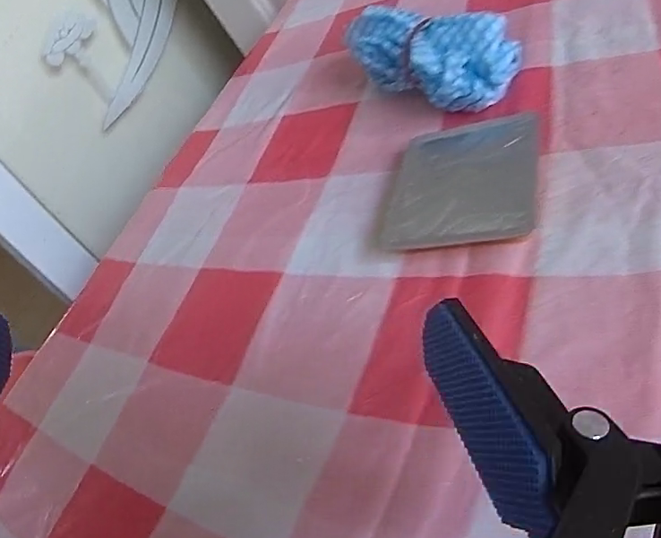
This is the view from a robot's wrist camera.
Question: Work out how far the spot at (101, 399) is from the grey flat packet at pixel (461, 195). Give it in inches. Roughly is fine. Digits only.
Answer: 7

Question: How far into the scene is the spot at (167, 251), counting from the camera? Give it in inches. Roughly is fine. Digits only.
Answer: 12

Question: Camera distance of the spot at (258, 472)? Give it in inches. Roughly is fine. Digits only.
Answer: 7

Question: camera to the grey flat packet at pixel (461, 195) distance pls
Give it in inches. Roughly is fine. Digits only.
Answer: 8

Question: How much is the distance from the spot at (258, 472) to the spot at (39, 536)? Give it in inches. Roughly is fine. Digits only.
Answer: 5

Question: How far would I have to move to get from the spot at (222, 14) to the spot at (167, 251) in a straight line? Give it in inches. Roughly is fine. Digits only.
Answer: 14

